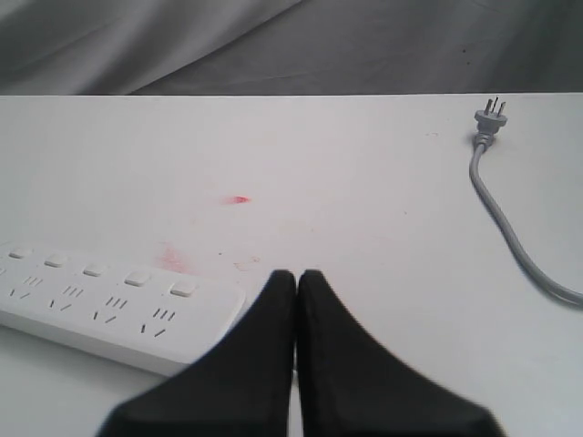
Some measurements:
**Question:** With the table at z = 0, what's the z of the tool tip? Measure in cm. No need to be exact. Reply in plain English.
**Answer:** The tool tip's height over the table is 17 cm.

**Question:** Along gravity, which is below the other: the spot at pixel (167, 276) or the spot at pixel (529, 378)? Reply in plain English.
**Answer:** The one that's lower is the spot at pixel (529, 378).

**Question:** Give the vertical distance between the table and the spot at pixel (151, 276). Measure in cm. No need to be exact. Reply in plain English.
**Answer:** Relative to the table, the height of the spot at pixel (151, 276) is 3 cm.

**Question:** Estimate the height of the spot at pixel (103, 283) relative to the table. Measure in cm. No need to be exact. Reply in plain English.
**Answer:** The spot at pixel (103, 283) is 3 cm above the table.

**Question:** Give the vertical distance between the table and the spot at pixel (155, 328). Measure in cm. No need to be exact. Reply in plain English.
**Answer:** Measured up from the table, the spot at pixel (155, 328) is at 3 cm.

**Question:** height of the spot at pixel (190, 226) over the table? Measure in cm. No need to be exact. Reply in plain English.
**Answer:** Measured up from the table, the spot at pixel (190, 226) is at 0 cm.

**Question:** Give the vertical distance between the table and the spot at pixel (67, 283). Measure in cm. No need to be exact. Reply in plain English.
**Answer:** Relative to the table, the height of the spot at pixel (67, 283) is 3 cm.

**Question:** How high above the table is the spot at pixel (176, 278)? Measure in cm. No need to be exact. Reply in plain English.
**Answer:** Measured up from the table, the spot at pixel (176, 278) is at 3 cm.

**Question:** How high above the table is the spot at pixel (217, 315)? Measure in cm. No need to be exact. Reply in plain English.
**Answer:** Relative to the table, the height of the spot at pixel (217, 315) is 3 cm.

